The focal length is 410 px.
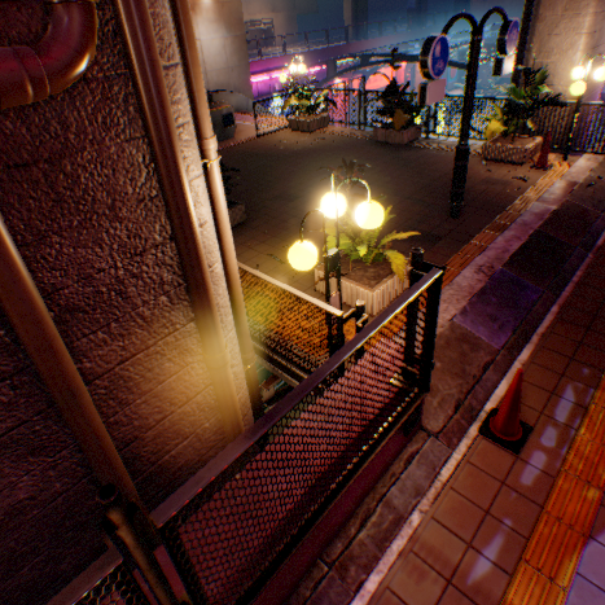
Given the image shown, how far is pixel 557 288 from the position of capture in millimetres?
6242

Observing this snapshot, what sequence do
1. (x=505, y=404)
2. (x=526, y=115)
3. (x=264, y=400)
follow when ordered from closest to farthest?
1. (x=505, y=404)
2. (x=264, y=400)
3. (x=526, y=115)

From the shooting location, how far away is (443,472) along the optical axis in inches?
163

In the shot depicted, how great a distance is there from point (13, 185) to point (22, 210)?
148 mm

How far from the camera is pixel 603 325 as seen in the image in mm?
5557

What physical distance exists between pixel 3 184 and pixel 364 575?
3.74 m

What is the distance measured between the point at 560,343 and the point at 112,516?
542cm

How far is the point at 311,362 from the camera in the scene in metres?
4.84

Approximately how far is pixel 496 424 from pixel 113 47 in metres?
4.59

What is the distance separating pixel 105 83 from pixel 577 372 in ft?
18.1

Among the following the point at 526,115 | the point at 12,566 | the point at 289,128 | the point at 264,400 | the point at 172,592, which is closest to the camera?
the point at 172,592

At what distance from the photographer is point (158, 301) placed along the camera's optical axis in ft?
10.7

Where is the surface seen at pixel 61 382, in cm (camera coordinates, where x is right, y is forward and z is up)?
(-149, 258, -48)

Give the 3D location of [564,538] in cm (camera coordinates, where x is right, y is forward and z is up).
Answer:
(212, 361, -188)

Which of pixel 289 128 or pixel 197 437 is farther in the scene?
pixel 289 128

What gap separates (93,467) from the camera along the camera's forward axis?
310 cm

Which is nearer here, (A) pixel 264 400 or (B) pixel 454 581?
(B) pixel 454 581

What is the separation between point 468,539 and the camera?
3.66 metres

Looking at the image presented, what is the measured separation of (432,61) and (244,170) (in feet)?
22.3

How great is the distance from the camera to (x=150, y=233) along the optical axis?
2.99 meters

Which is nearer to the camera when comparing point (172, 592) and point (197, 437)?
point (172, 592)

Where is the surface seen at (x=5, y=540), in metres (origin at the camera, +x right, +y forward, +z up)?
(-2.14, 3.10, -1.69)

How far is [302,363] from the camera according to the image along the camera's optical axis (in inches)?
208
